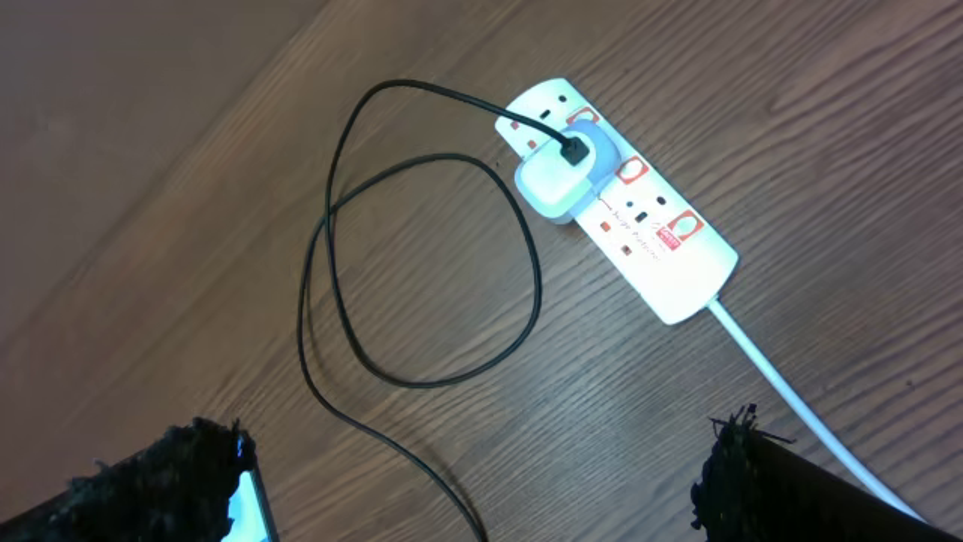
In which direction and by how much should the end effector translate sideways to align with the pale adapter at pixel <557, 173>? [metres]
0.053 m to the right
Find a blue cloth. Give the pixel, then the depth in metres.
not found
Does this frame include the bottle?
no
